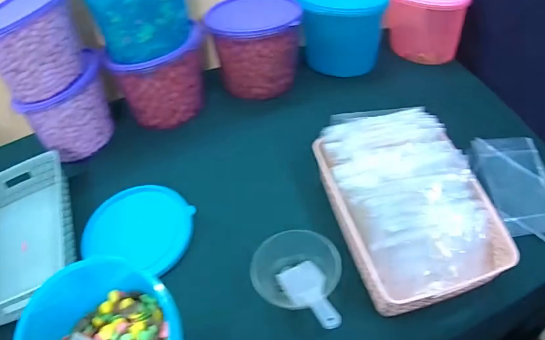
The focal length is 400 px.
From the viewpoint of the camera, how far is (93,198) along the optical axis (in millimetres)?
814

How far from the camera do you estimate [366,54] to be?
886 mm

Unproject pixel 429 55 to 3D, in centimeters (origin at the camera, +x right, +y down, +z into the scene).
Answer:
(37.2, -28.5, 89.4)

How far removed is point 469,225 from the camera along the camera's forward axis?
0.549 meters

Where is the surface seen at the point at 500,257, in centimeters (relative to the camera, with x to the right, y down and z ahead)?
(34.4, 12.2, 52.7)

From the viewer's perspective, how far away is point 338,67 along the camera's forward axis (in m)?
0.896

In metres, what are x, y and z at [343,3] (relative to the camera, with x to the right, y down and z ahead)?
(0.150, -0.368, 0.819)

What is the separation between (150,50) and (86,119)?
19.5cm

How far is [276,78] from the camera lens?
852 millimetres

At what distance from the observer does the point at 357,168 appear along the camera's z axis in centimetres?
61.5

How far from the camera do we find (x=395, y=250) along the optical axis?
539 millimetres

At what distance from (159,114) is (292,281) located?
0.459 m

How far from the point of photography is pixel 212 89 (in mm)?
924

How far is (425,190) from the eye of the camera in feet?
1.886

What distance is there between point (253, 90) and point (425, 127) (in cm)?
38.2
